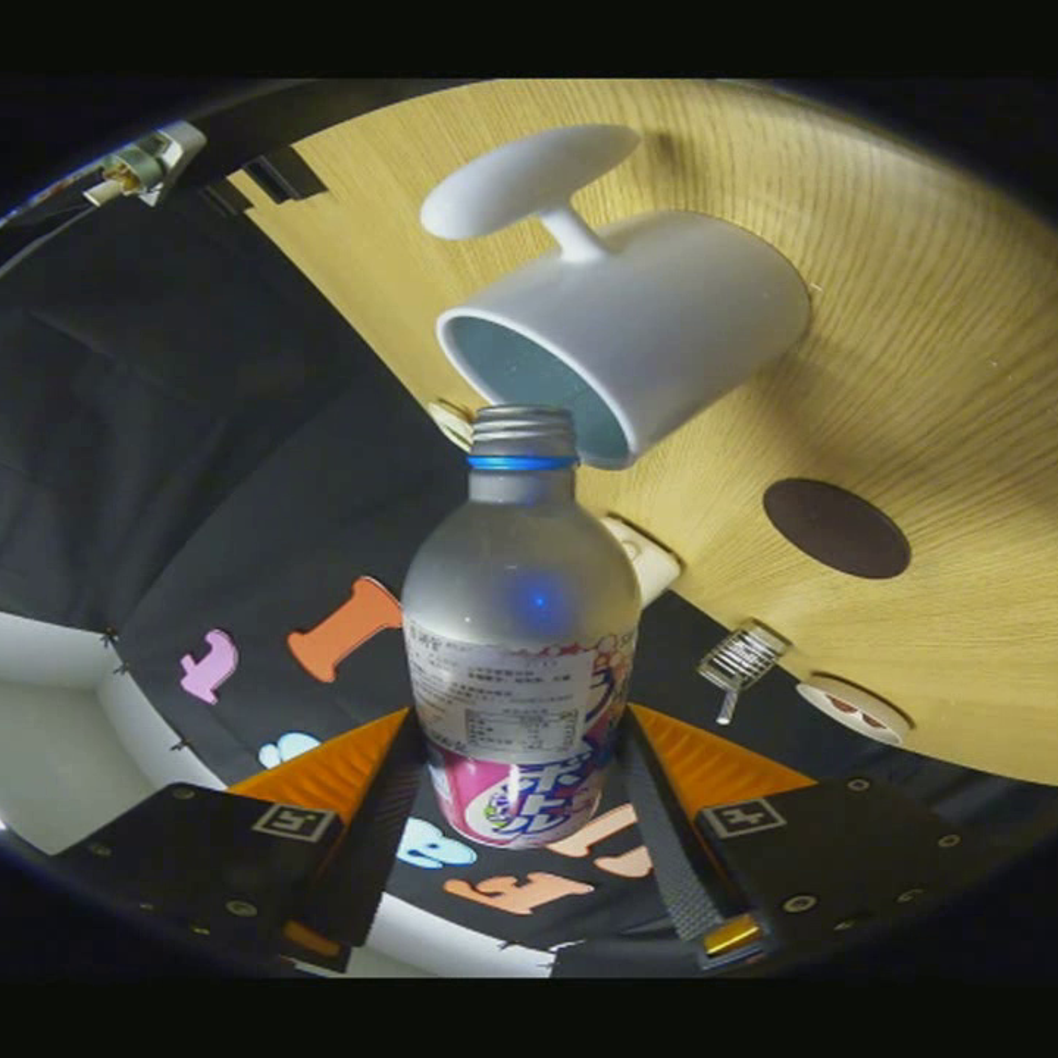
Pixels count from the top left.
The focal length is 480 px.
Suppose a robot must pull the round dark brown coaster at (x=836, y=528), not push it, so it lines up with the image centre. Which side of the round dark brown coaster at (x=836, y=528) should the gripper hold, right or left?
left
From which side should air be blown at the round dark brown coaster at (x=836, y=528) to move it away from the photo's middle, left or right?
left
